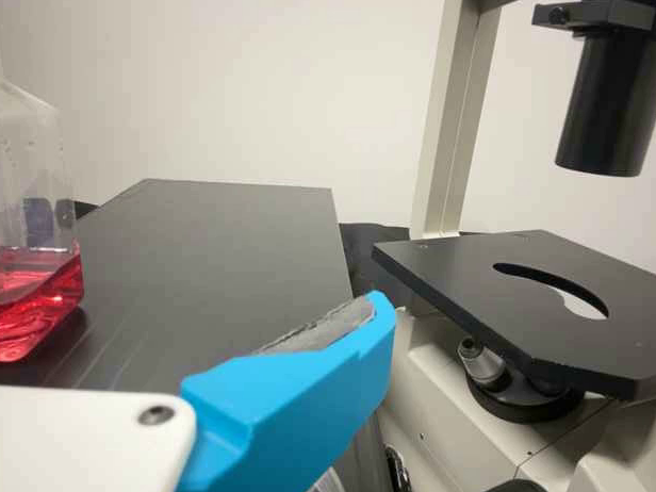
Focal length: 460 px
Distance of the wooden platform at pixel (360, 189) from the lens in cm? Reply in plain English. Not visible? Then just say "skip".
skip
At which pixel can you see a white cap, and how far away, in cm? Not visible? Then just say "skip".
skip
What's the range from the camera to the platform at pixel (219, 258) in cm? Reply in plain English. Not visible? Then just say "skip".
The depth is 37.0 centimetres.
